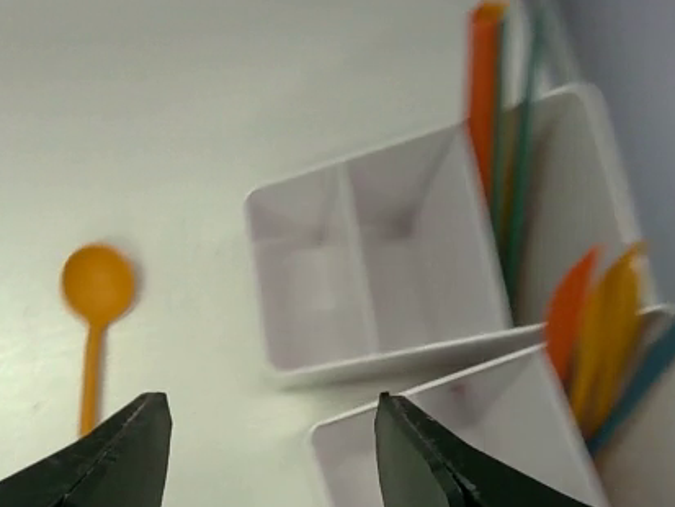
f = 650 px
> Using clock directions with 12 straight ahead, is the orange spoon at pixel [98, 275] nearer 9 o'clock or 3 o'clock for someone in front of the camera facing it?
3 o'clock.
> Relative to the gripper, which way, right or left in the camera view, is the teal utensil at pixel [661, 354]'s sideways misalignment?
Right.
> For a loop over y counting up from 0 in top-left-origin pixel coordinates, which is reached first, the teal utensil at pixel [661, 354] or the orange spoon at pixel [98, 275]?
The orange spoon.
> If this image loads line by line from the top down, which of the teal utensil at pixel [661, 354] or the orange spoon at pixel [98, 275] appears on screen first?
The orange spoon.
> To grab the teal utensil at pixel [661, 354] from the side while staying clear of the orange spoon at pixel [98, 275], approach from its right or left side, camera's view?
Right.
